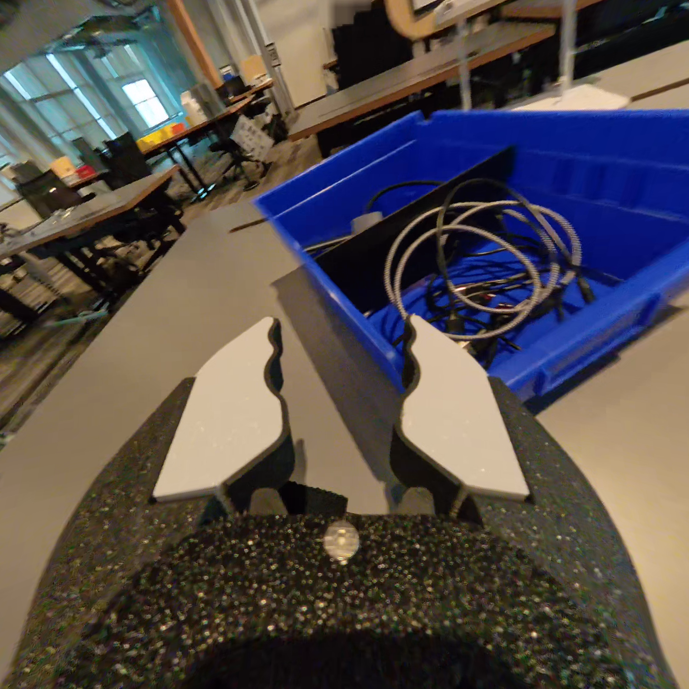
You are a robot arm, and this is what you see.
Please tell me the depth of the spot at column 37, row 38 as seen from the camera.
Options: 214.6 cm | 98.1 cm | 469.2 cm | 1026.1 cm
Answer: 469.2 cm
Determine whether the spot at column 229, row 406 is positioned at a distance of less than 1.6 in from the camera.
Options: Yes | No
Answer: No
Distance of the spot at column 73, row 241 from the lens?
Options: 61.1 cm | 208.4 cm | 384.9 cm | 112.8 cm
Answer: 208.4 cm
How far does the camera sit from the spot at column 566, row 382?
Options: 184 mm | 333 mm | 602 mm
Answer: 184 mm
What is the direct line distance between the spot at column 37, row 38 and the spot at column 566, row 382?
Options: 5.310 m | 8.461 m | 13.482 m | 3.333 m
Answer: 8.461 m
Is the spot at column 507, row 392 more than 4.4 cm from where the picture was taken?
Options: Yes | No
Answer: Yes
